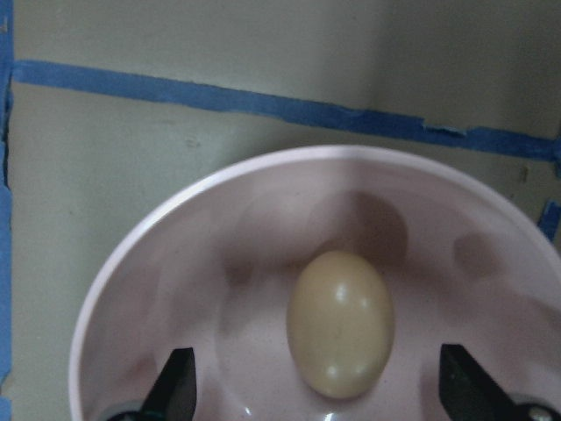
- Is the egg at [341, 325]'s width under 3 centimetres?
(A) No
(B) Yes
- A
